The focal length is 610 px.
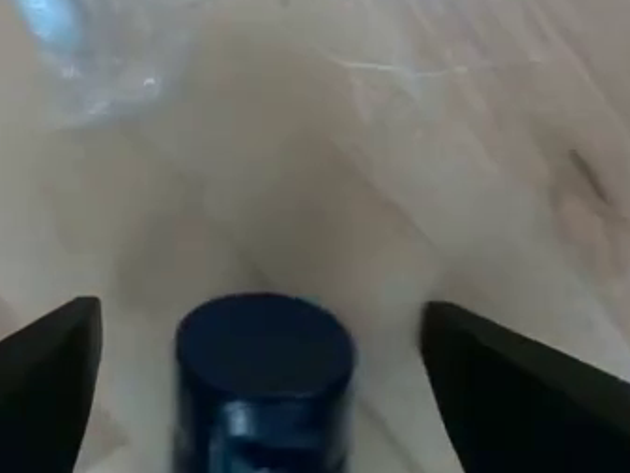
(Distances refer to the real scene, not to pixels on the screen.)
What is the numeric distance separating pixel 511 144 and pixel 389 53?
25 millimetres

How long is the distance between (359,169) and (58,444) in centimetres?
6.3

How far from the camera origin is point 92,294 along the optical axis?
107 millimetres

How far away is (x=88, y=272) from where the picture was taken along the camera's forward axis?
10.6 cm

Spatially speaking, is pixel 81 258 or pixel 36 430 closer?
pixel 36 430

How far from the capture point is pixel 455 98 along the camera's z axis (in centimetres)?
10.0

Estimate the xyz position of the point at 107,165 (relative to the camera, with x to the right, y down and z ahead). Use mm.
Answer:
(-36, -12, 100)

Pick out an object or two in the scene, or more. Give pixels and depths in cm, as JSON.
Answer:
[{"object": "round cap", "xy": [262, 358], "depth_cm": 9.6}]

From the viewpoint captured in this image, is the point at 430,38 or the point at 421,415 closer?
the point at 430,38

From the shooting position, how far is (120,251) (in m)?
0.10

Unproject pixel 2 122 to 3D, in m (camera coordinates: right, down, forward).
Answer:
(-0.053, -0.020, 0.096)

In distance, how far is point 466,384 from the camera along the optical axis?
9.7 centimetres

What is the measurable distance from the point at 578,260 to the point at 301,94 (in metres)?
0.05

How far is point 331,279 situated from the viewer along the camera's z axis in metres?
0.11

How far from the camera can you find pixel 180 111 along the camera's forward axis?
3.86 inches

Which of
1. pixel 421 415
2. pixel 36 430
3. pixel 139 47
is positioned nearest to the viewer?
pixel 36 430

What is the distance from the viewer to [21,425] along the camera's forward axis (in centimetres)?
6.8
